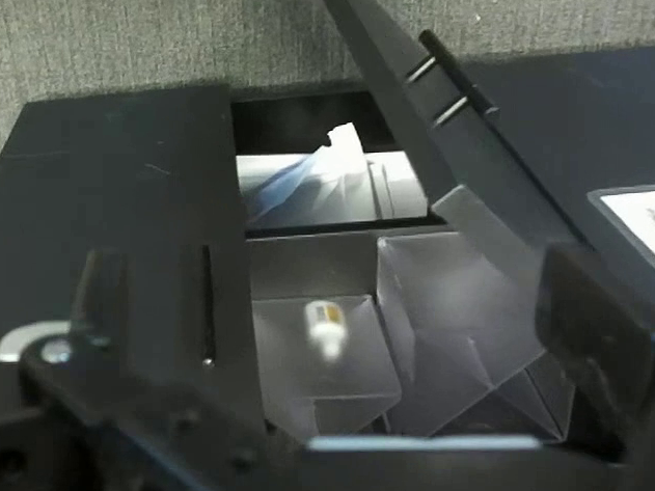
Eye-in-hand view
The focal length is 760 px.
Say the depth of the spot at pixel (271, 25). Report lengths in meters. About 1.248 meters
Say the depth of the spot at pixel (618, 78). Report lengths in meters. About 1.123 meters
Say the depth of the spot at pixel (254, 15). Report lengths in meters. About 1.235 meters
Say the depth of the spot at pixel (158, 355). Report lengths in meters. About 0.635 meters
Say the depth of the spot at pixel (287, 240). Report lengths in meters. About 0.894 meters
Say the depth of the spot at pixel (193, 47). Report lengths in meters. About 1.245 meters
